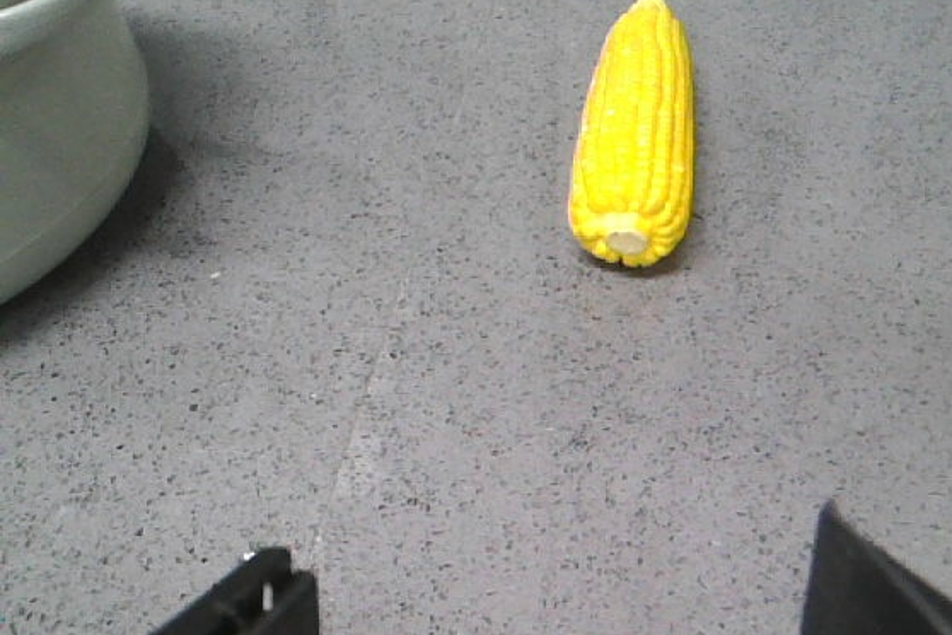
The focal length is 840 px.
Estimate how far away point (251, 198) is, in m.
0.390
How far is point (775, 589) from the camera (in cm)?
27.8
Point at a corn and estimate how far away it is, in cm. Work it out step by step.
Pixel: (632, 190)
Edge pixels: (581, 124), (693, 135)
Span in the image = sqrt((693 - 581)^2 + (135 - 124)^2) = 113 px
Physical span ≈ 4.9 cm
Depth = focal length * physical span / span in the image = 840 * 4.9 / 113 = 36.4 cm
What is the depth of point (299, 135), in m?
0.418
